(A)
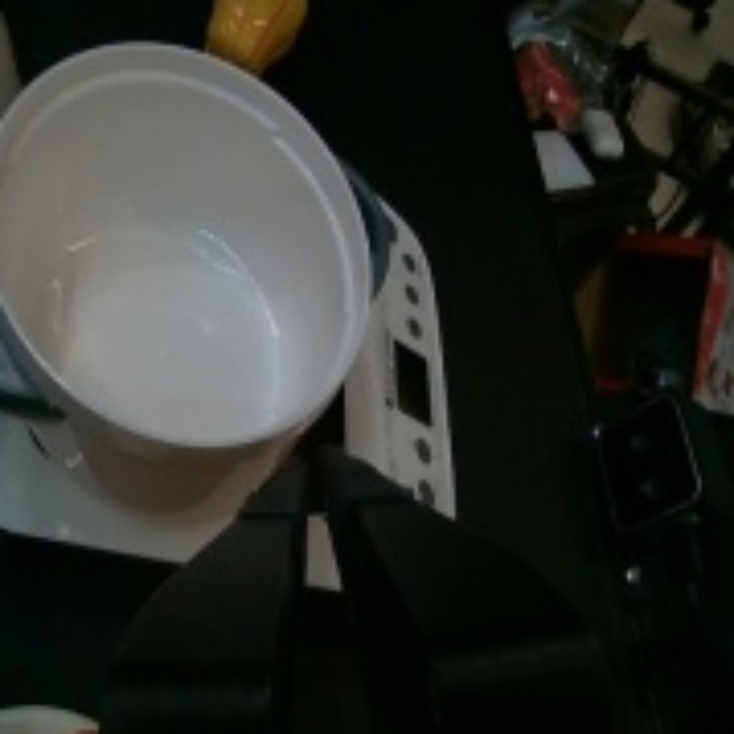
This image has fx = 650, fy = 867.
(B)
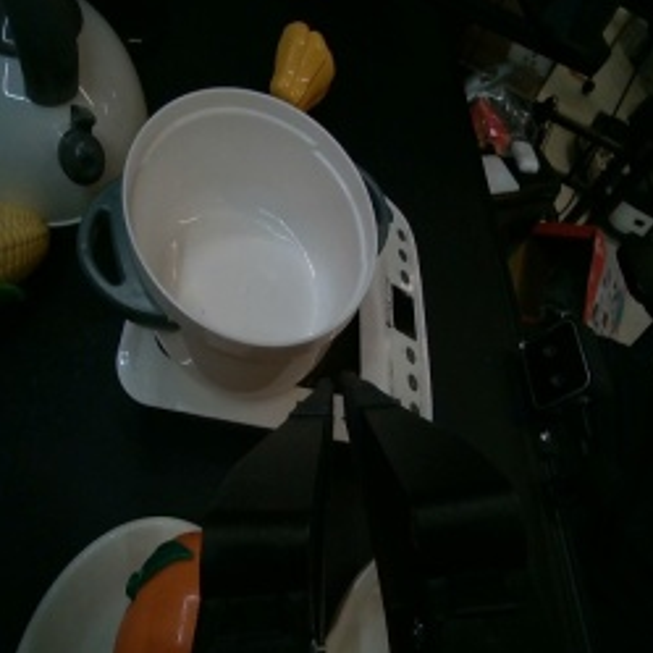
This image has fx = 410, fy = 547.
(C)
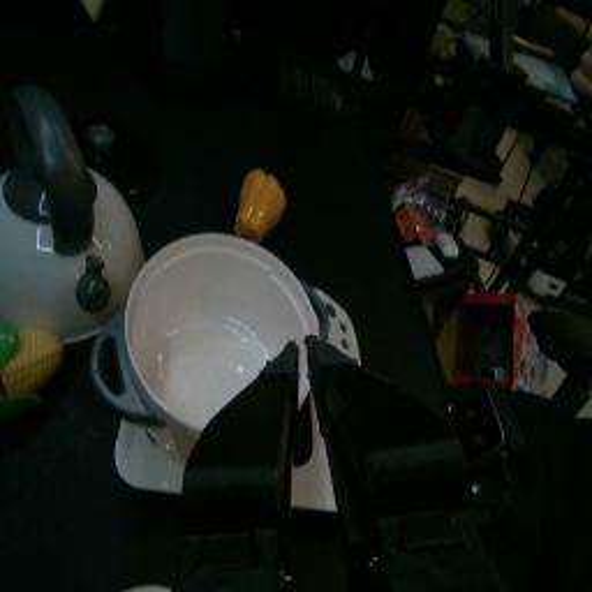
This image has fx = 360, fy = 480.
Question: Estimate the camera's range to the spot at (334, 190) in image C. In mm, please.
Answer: 506 millimetres

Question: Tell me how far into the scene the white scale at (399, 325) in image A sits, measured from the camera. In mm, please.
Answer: 297 millimetres

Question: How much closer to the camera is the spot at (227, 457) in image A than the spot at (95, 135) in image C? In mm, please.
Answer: 214 millimetres

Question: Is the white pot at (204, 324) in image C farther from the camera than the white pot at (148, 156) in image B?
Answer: yes

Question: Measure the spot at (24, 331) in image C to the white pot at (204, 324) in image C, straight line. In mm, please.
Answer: 117 millimetres

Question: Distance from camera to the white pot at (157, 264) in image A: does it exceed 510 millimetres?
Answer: no

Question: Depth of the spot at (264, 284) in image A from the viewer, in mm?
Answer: 249 millimetres

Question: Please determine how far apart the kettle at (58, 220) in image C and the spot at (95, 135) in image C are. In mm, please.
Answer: 190 millimetres

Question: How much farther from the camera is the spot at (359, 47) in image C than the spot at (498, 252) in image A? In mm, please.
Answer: 345 millimetres

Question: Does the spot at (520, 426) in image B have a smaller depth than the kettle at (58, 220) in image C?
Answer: no

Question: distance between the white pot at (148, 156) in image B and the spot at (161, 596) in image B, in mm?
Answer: 141 millimetres

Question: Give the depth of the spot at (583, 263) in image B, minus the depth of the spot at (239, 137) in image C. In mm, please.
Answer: 621 millimetres

